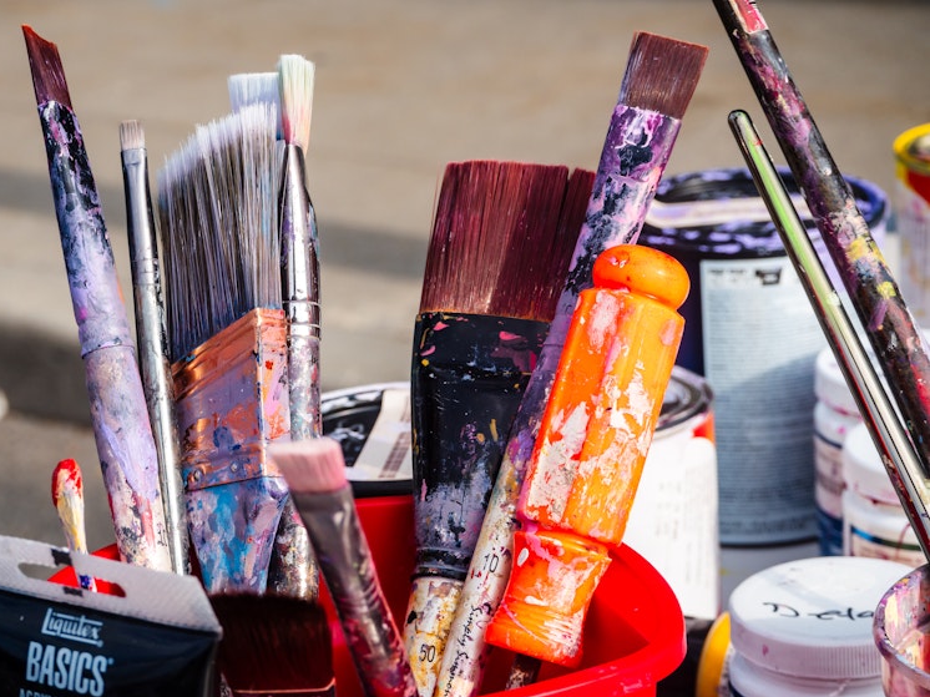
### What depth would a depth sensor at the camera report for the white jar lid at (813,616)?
About 0.709m

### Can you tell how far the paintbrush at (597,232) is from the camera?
About 0.668m

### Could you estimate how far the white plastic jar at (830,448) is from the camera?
About 0.869m

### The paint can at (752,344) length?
About 0.161m

